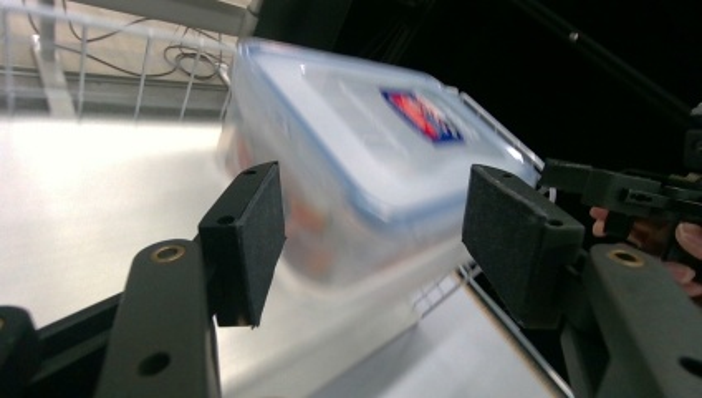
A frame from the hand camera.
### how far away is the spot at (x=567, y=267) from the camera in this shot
Around 7.8 cm.

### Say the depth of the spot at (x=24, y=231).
I'd say 31.3 cm.

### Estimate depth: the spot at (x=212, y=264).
7.8 cm or so.

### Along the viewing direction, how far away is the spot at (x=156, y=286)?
Estimated at 6.6 cm.

